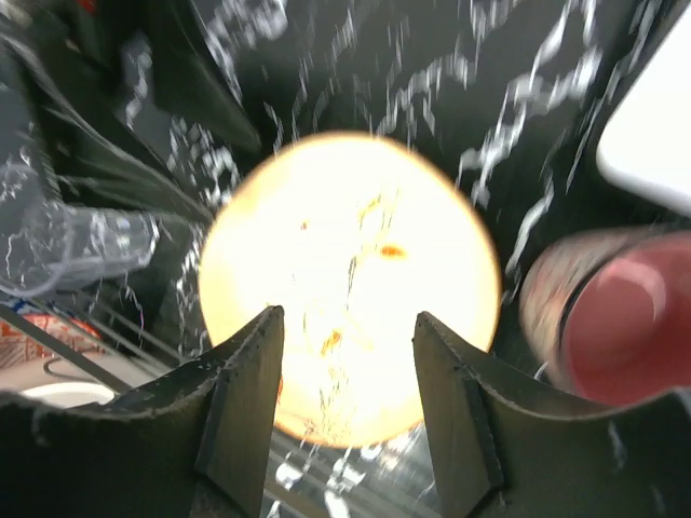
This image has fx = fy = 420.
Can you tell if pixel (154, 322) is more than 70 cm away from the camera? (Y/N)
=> N
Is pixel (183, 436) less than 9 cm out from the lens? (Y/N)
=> Y
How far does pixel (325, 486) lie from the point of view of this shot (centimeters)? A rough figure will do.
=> 32 cm
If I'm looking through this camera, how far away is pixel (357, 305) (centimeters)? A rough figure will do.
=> 30 cm
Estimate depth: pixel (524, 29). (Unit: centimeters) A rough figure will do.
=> 26 cm
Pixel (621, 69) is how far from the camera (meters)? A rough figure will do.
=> 0.25 m
